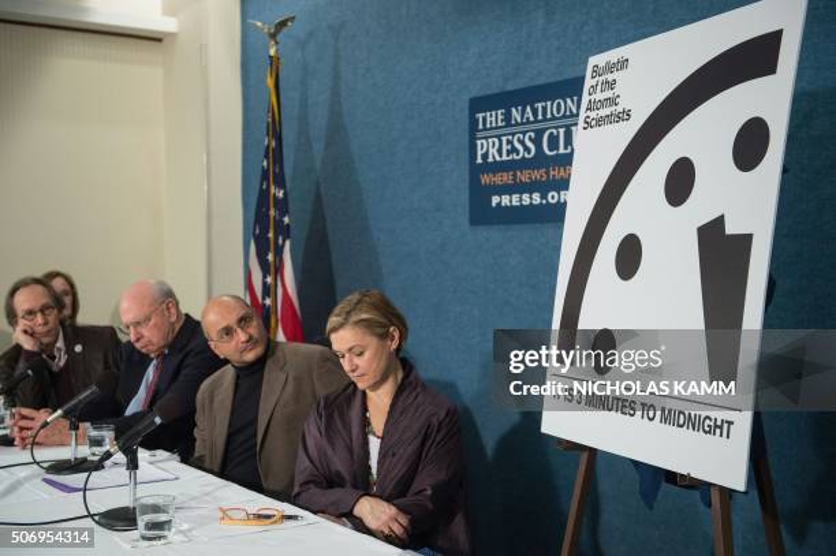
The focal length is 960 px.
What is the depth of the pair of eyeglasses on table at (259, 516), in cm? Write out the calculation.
Edges: (219, 516), (300, 517)
Physical size parallel to the image plane ~ 20.0 cm
Size in the image = sqrt((300 - 219)**2 + (517 - 516)**2) = 81 px
Depth = focal length * physical size / size in the image = 960 * 20.0 / 81 = 237.0 cm
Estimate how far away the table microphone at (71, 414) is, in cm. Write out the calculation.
Edges: (86, 388), (85, 472)
Physical size parallel to the image plane ~ 26.4 cm
Size in the image = sqrt((86 - 85)**2 + (472 - 388)**2) = 84 px
Depth = focal length * physical size / size in the image = 960 * 26.4 / 84 = 301.7 cm
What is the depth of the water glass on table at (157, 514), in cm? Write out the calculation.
Edges: (156, 494), (156, 540)
Physical size parallel to the image plane ~ 10.6 cm
Size in the image = 540 - 494 = 46 px
Depth = focal length * physical size / size in the image = 960 * 10.6 / 46 = 221.2 cm
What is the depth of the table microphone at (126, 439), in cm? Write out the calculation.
Edges: (99, 466), (157, 414)
Physical size parallel to the image plane ~ 18.7 cm
Size in the image = sqrt((157 - 99)**2 + (466 - 414)**2) = 78 px
Depth = focal length * physical size / size in the image = 960 * 18.7 / 78 = 230.2 cm
